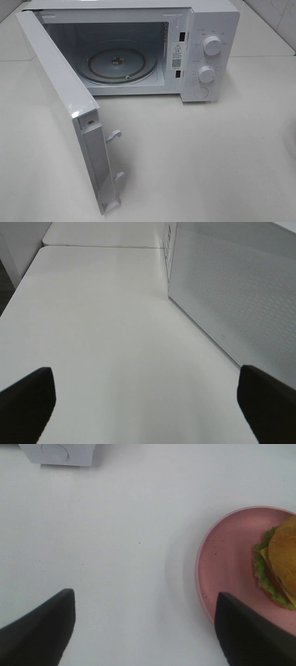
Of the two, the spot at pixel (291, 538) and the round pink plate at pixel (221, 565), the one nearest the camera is the spot at pixel (291, 538).
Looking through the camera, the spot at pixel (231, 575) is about 0.31 meters away.
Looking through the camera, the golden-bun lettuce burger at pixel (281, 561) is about 0.26 meters away.
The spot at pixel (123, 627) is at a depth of 0.28 meters.
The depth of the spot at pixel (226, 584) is 0.30 meters.
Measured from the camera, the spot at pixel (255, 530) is 0.33 meters away.
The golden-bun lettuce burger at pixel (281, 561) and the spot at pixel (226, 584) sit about 0.07 meters from each other.
